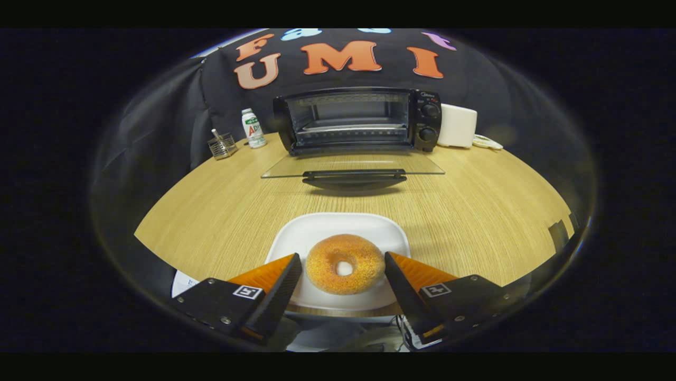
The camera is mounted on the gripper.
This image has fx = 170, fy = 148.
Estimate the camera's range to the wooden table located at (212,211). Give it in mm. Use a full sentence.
The distance from the camera to the wooden table located at (212,211) is 256 mm.
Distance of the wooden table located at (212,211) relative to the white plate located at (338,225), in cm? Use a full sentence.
The white plate located at (338,225) and the wooden table located at (212,211) are 25 cm apart.
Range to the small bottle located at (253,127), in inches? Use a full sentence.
Seen from the camera, the small bottle located at (253,127) lies at a depth of 20 in.
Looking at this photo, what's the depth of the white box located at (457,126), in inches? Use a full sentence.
The estimated depth of the white box located at (457,126) from the camera is 13 in.
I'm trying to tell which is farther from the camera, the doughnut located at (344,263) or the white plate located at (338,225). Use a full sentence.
In terms of distance to the camera, between the doughnut located at (344,263) and the white plate located at (338,225) the larger belongs to the white plate.
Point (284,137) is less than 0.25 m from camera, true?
No.
